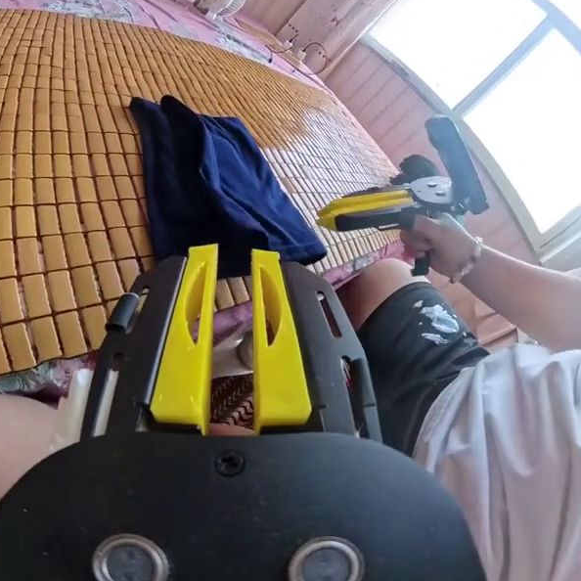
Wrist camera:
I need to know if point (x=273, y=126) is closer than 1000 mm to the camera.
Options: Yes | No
Yes
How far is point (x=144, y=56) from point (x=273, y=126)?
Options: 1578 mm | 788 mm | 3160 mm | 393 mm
393 mm
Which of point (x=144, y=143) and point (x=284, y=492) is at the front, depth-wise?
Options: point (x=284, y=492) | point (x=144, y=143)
point (x=284, y=492)
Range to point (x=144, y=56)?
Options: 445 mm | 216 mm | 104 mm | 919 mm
445 mm
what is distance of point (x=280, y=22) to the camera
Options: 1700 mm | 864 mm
1700 mm
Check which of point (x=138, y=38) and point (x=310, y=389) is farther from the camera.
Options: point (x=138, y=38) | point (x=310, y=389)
point (x=138, y=38)
